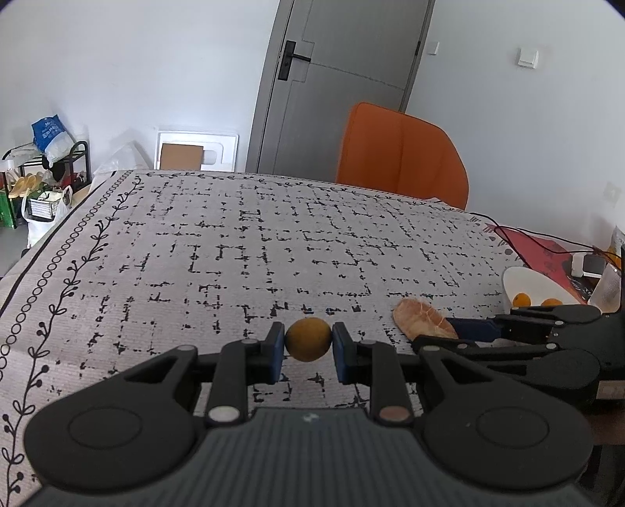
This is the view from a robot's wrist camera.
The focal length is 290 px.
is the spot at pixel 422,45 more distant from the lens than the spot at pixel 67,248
yes

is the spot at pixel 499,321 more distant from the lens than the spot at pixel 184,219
no

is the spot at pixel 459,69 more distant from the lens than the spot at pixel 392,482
yes

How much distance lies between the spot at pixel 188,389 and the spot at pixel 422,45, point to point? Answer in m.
around 1.966 m

